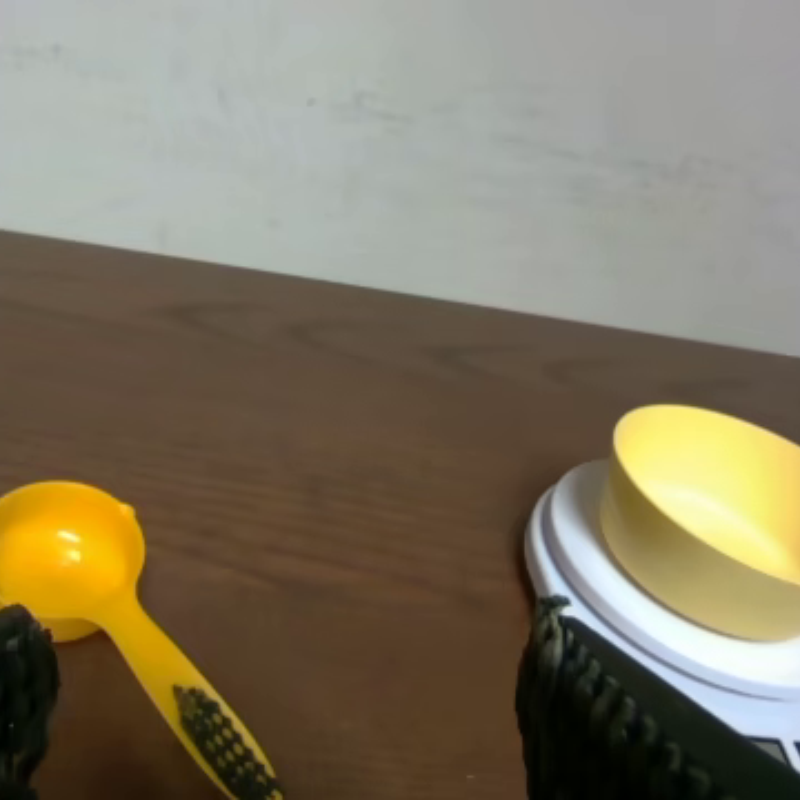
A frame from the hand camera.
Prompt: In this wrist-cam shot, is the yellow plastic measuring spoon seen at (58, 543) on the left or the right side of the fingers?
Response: From what I can see, left.

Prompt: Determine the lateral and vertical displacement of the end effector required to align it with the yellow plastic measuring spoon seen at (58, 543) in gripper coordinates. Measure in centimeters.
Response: It's 9.6cm left and 11.0cm down.

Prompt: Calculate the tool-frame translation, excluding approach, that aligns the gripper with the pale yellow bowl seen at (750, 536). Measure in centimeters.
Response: Shift 22.1cm right and 13.9cm down.

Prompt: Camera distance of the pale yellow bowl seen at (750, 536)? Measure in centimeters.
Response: About 34.7cm.

